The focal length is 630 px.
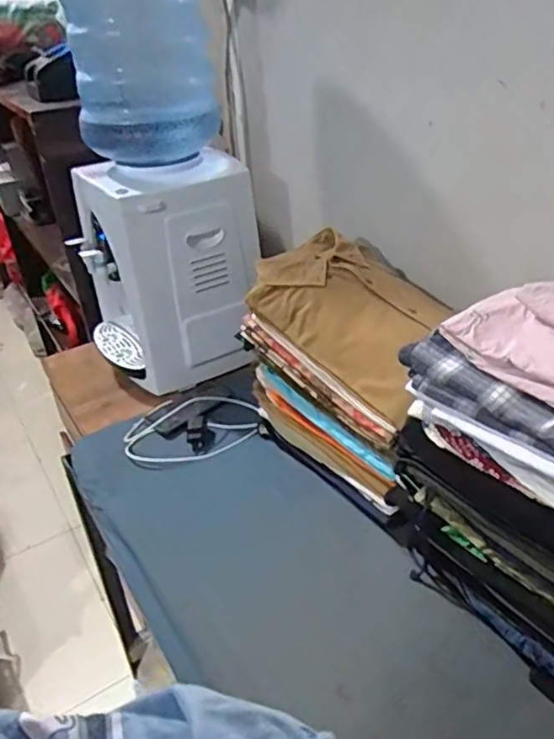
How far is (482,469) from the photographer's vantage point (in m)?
0.70

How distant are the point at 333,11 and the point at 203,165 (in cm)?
37.9

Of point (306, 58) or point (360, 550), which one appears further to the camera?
point (306, 58)

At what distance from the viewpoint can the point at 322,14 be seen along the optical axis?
1169 mm

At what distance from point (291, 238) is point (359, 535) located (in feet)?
2.45

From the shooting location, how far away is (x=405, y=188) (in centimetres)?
130.8

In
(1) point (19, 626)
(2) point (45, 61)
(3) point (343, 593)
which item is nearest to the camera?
(3) point (343, 593)

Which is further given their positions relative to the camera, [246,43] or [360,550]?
[246,43]

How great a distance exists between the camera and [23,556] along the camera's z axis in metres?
2.10

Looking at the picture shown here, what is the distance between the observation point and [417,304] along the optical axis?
2.951ft

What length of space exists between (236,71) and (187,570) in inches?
41.33

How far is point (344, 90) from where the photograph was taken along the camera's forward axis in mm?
1239

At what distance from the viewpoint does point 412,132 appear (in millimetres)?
1253

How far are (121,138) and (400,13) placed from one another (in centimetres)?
56.6

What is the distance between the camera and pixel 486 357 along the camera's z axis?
655 mm

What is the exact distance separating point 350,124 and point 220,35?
0.33m

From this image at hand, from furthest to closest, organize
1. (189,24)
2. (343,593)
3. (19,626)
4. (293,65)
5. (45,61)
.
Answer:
(19,626), (45,61), (293,65), (189,24), (343,593)

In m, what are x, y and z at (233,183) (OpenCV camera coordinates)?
(-0.080, -0.353, 1.194)

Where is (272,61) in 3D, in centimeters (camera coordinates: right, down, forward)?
(-0.8, -64.7, 131.4)

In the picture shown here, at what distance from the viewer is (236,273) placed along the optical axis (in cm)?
130.5

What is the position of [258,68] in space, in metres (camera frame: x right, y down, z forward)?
(-0.039, -0.645, 1.341)

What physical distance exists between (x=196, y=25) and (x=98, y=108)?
0.24 meters
